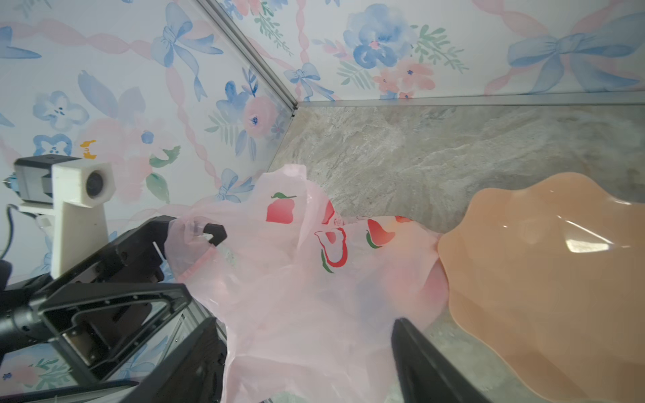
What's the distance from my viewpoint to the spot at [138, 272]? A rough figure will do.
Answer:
Roughly 22 cm from the viewpoint.
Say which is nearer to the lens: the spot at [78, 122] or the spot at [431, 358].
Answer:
The spot at [431, 358] is nearer.
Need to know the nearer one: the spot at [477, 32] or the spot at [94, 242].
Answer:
The spot at [94, 242], it seems.
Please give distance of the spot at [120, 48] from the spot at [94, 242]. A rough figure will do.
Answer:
Around 52 cm, point to point.
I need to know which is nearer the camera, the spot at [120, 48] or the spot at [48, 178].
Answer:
The spot at [48, 178], I think.
